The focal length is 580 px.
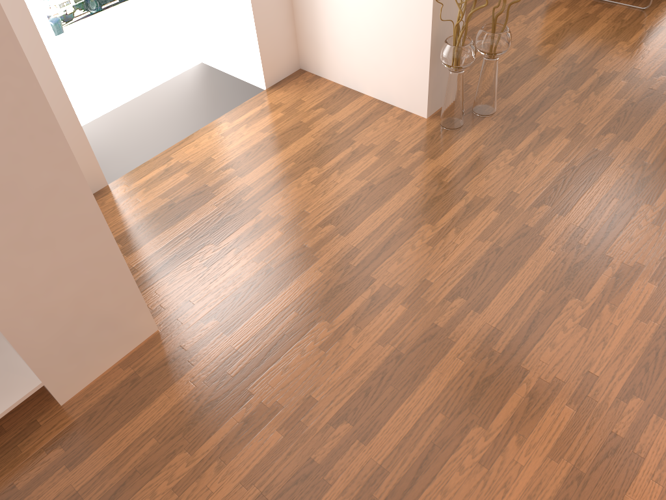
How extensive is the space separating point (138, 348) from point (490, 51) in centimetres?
247

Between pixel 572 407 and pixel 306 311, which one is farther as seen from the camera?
pixel 306 311

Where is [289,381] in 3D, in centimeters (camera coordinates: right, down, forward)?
(-18, 55, 240)

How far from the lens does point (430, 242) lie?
290cm

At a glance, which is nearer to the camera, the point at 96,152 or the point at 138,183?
the point at 138,183

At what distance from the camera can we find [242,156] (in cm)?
352

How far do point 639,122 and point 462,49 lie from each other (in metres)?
1.22

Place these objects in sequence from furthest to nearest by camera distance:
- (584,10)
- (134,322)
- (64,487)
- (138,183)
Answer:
(584,10)
(138,183)
(134,322)
(64,487)

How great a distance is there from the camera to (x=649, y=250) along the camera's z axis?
2.76m

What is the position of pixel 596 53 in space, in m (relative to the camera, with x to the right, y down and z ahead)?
(1.86, -1.39, 4.07)

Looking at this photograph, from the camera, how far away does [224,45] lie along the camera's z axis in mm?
4087

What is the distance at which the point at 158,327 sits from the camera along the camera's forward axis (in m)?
2.65

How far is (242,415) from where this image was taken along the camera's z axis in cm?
231

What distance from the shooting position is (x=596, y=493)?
2005 mm

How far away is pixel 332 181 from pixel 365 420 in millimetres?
1487

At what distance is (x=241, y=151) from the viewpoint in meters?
3.56

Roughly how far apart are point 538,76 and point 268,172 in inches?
78.0

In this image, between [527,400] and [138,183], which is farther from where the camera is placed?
[138,183]

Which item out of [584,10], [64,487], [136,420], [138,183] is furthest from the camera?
[584,10]

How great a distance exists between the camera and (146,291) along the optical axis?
2.81m

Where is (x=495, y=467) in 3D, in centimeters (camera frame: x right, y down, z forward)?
(59, 79, 209)

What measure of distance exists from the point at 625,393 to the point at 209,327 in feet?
5.77

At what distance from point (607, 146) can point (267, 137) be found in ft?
6.65
